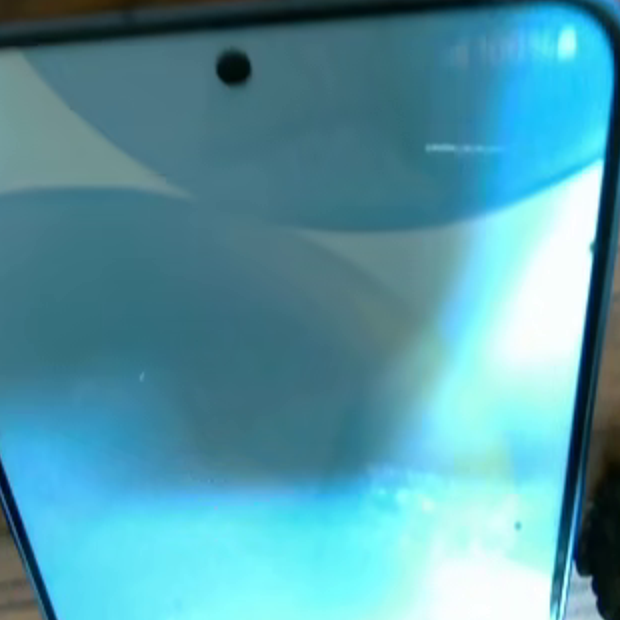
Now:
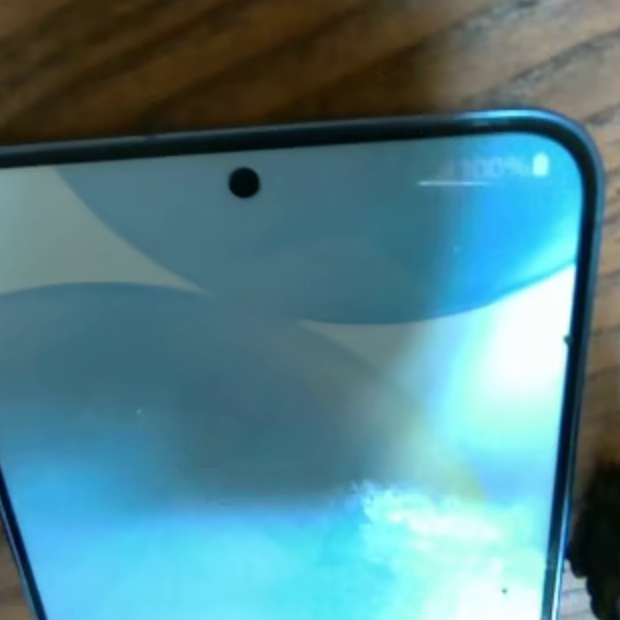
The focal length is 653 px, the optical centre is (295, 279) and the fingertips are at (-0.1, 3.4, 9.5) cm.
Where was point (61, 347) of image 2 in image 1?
[37, 261]
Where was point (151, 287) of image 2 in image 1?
[134, 191]
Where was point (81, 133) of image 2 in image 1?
[51, 12]
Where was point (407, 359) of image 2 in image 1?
[418, 272]
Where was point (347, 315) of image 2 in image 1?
[350, 221]
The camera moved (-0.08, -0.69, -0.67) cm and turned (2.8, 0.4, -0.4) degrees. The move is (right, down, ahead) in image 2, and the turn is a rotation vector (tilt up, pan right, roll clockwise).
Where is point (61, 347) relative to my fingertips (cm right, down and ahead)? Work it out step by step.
Same point in image 1: (37, 261)
Lens distortion: small
Without the rotation = (37, 261) rotated by (-2.8, -0.4, 0.4) degrees = (32, 291)
Disparity in y = 291 - 347 = -56 px
Pixels from centre = 291 - 279 = 12 px
Depth = (focal length * move down - pixels from centre * move ahead) / disparity = (653 * (-0.69) - 12 * (-0.67)) / (-56) = (-450.57 - (-8.04)) / (-56) = -442.53 / (-56) = 7.9 cm
Right of the camera = (x - centre x) * depth / focal length = (61 - 295) * 7.9 / 653 = -2.8 cm
Down from the camera = (y - centre y) * depth / focal length = (347 - 279) * 7.9 / 653 = 0.8 cm
Offset = (right, down, depth) - fingertips = (-2.8, 0.8, 7.9) - (-0.1, 3.4, 9.5) = (-2.7, -2.6, -1.6) cm
Between the fingers? no
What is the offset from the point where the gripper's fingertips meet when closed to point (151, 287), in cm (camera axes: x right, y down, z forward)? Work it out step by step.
Same point in image 1: (134, 191)
Lens distortion: small
Without the rotation = (134, 191) rotated by (-2.8, -0.4, 0.4) degrees = (131, 222)
Disparity in y = 222 - 287 = -65 px
Pixels from centre = 222 - 279 = -57 px
Depth = (focal length * move down - pixels from centre * move ahead) / disparity = (653 * (-0.69) - (-57) * (-0.67)) / (-65) = (-450.57 - 38.19) / (-65) = -488.76 / (-65) = 7.5 cm
Right of the camera = (x - centre x) * depth / focal length = (151 - 295) * 7.5 / 653 = -1.7 cm
Down from the camera = (y - centre y) * depth / focal length = (287 - 279) * 7.5 / 653 = 0.1 cm
Offset = (right, down, depth) - fingertips = (-1.7, 0.1, 7.5) - (-0.1, 3.4, 9.5) = (-1.6, -3.3, -2.0) cm
Between the fingers? no
